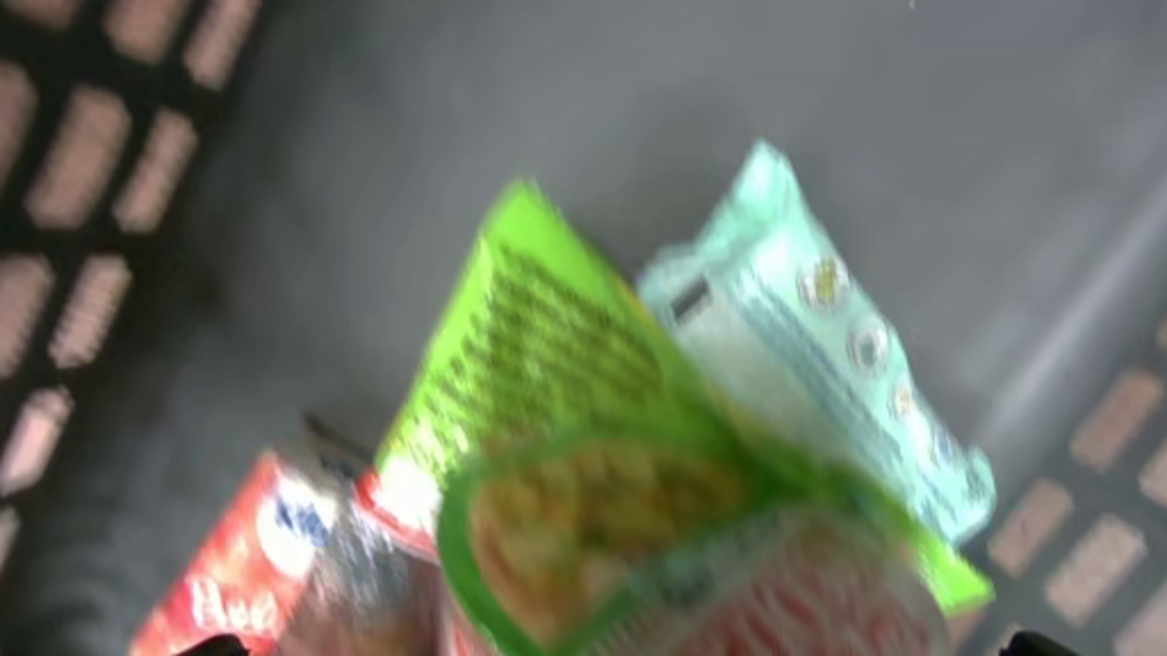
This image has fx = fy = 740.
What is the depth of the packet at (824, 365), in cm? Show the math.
Actual size ≈ 3.7 cm
Endpoints: (754, 413), (887, 324)
Size in the image = sqrt((887 - 754)^2 + (413 - 324)^2) = 160 px
Distance = focal length * actual size / size in the image = 740 * 3.7 / 160 = 17.1 cm
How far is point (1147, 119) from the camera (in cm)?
19.4
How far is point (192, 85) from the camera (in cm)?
15.5
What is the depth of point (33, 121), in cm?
12.4
